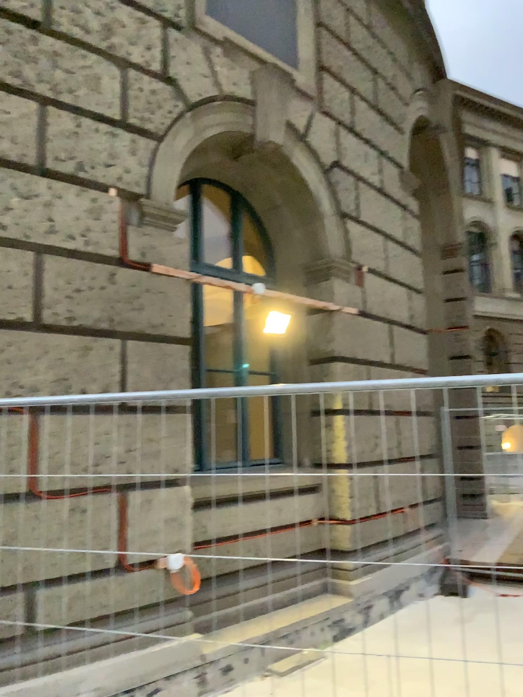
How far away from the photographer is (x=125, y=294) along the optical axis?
13.1ft

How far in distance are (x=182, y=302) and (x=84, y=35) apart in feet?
6.52

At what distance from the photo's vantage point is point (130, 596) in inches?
141

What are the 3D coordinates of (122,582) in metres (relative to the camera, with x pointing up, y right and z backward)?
(-1.48, -0.84, -3.55)

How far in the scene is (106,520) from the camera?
11.8 ft

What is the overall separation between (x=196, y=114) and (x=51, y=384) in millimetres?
2506

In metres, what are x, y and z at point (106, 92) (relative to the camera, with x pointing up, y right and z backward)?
(1.78, -1.10, -4.14)

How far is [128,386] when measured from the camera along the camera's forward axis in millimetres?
3896

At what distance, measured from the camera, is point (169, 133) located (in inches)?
176

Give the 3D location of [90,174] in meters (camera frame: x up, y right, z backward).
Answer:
(1.15, -1.17, -3.98)

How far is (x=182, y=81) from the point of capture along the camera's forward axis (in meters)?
4.63

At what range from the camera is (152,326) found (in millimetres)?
4125

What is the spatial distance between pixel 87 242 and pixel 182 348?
1019 mm

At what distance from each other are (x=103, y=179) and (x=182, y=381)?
1540mm

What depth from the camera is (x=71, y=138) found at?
3916 millimetres

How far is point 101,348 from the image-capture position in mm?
3828
